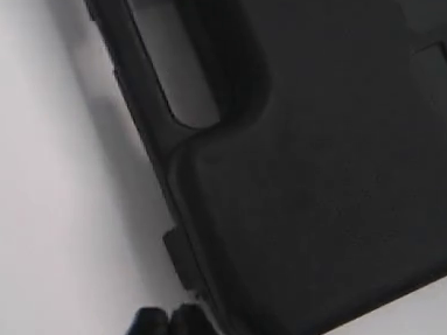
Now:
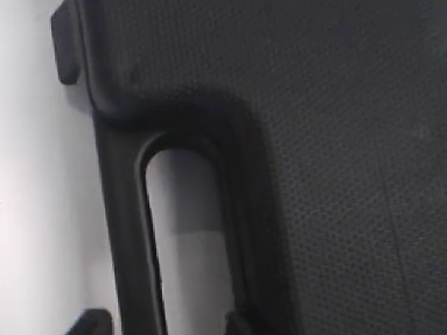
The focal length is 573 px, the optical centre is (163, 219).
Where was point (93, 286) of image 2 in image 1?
[78, 64]
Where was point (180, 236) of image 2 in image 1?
[141, 11]
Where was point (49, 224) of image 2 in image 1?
[29, 23]
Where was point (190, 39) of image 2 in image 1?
out of view
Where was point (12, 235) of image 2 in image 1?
[1, 38]
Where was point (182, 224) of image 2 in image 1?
[136, 1]
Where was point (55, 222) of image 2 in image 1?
[33, 21]
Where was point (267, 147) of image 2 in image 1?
out of view
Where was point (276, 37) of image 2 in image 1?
out of view
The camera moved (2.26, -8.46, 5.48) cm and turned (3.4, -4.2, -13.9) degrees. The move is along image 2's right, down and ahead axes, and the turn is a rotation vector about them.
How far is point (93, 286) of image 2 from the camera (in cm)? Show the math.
Same point in image 1: (78, 64)
Lens distortion: small
Corrected for the turn = (78, 64) rotated by (-3.4, 4.2, 13.9) degrees = (156, 90)
Parallax in y = 90 - 286 = -196 px
Pixels from centre = 90 - 219 = -129 px
Depth = (focal length * move down - pixels from centre * move ahead) / parallax = (573 * (-8.46) - (-129) * 5.48) / (-196) = (-4847.58 - (-706.92)) / (-196) = -4140.66 / (-196) = 21.1 cm
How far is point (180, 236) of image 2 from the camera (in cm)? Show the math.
Same point in image 1: (141, 11)
Lens distortion: small
Corrected for the turn = (141, 11) rotated by (-3.4, 4.2, 13.9) degrees = (228, 54)
Parallax in y = 54 - 236 = -182 px
Pixels from centre = 54 - 219 = -165 px
Depth = (focal length * move down - pixels from centre * move ahead) / parallax = (573 * (-8.46) - (-165) * 5.48) / (-182) = (-4847.58 - (-904.2)) / (-182) = -3943.38 / (-182) = 21.7 cm
